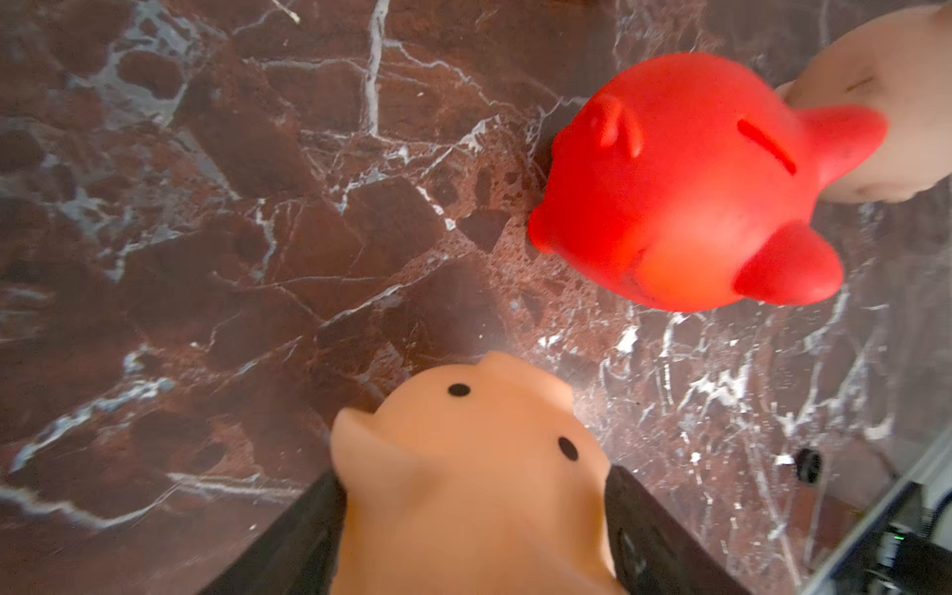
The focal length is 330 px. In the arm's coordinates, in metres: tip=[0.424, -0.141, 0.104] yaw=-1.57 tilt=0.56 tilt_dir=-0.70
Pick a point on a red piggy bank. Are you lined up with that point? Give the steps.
Red piggy bank: pixel (692, 170)
Going straight down, the gripper lands at: (411, 387)
Offset right in the image ≈ 0.082 m
Offset up in the image ≈ 0.091 m
Image right, in the arm's axes = (cos(yaw), sin(yaw)) = (cos(-1.57), sin(-1.57)) = (0.001, -1.000)
Image up, in the arm's axes = (-sin(yaw), cos(yaw)) = (1.000, 0.001)
Move = offset right * image right + offset up * image up = 0.082 * (0.001, -1.000) + 0.091 * (1.000, 0.001) = (0.091, -0.082) m
New position = tip + move = (0.424, -0.141) + (0.091, -0.082) = (0.515, -0.223) m
Distance to move = sqrt(0.091^2 + (-0.082)^2) = 0.122 m
Lined up (within 0.02 m)? 0.122 >= 0.02, so no
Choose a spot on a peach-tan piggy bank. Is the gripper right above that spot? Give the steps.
Peach-tan piggy bank: pixel (861, 63)
Going straight down, the gripper lands at: (411, 387)
Offset right in the image ≈ 0.284 m
Offset up in the image ≈ 0.185 m
Image right, in the arm's axes = (cos(yaw), sin(yaw)) = (cos(-1.57), sin(-1.57)) = (0.001, -1.000)
Image up, in the arm's axes = (-sin(yaw), cos(yaw)) = (1.000, 0.001)
Move = offset right * image right + offset up * image up = 0.284 * (0.001, -1.000) + 0.185 * (1.000, 0.001) = (0.185, -0.284) m
New position = tip + move = (0.424, -0.141) + (0.185, -0.284) = (0.609, -0.425) m
Distance to move = sqrt(0.185^2 + (-0.284)^2) = 0.339 m
Lined up (within 0.02 m)? 0.339 >= 0.02, so no
